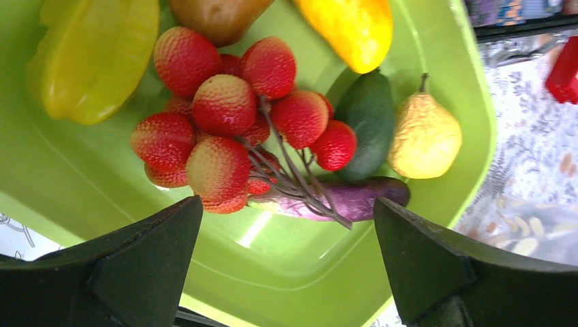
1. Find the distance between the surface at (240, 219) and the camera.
10.6 inches
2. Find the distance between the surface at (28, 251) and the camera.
8.1 inches
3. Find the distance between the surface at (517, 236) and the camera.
20.4 inches
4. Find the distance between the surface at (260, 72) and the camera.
7.0 inches
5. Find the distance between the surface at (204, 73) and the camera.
6.8 inches
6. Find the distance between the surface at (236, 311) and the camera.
8.2 inches
